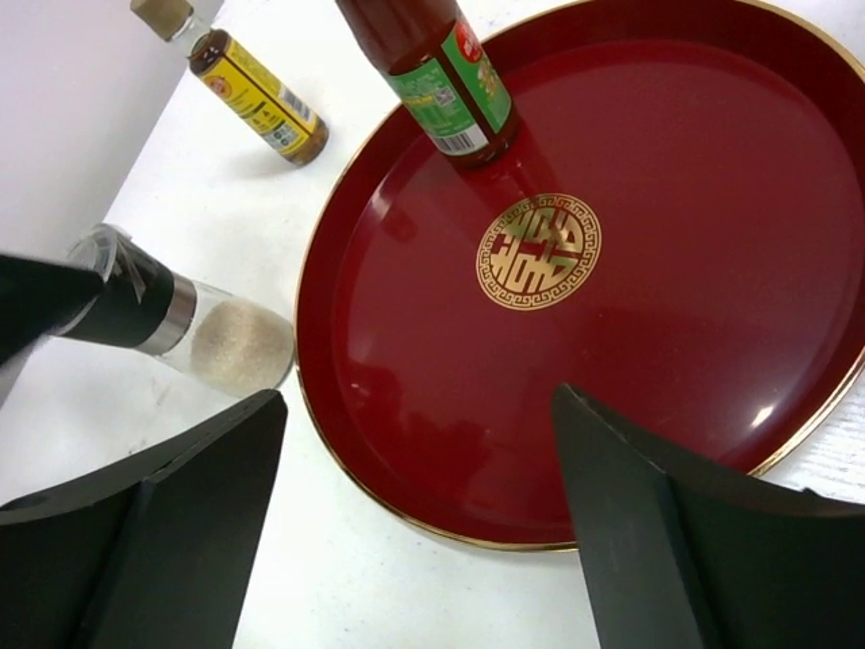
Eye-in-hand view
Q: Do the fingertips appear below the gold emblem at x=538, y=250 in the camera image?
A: yes
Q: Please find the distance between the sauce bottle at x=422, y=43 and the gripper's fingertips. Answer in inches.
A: 7.4 in
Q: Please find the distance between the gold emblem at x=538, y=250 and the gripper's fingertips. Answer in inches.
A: 6.3 in
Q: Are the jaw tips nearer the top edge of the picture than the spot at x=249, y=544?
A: yes
